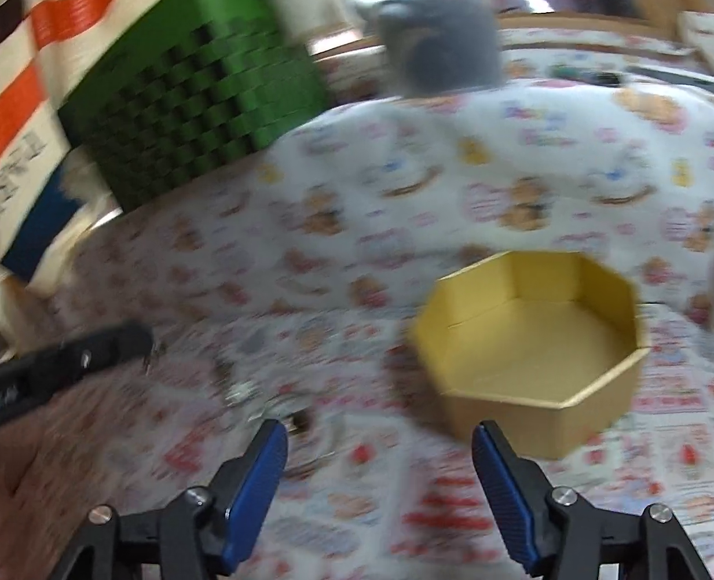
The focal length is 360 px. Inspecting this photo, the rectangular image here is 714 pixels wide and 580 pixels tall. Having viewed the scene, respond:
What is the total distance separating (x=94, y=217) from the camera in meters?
0.343

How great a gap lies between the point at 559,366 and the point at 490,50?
0.190m

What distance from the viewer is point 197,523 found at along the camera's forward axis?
0.060 meters

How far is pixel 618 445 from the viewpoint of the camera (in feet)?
0.383

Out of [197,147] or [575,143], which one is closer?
[575,143]

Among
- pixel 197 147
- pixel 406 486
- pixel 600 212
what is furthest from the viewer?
pixel 197 147

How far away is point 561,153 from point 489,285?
9.9cm

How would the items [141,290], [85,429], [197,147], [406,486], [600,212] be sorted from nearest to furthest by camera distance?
[406,486] < [600,212] < [197,147] < [85,429] < [141,290]

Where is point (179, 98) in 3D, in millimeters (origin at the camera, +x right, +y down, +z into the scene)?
(-114, -125, 182)

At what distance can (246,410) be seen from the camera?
0.222 m

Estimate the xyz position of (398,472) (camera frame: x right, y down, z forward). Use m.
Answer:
(0.019, 0.087, 0.153)

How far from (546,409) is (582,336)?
0.305 ft

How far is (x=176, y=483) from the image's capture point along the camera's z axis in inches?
7.15

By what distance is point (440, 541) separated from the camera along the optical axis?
0.386 feet

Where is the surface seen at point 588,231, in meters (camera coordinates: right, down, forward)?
(0.143, -0.041, 0.185)

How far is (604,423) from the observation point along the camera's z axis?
124 mm

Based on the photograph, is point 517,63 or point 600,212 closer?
point 600,212

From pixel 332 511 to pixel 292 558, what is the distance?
3.1 cm

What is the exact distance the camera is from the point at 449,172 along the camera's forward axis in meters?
0.196

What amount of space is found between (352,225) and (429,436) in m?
0.143

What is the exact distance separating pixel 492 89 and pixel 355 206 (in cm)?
11.4

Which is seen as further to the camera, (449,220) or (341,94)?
(341,94)

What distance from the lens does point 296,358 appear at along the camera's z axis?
252mm
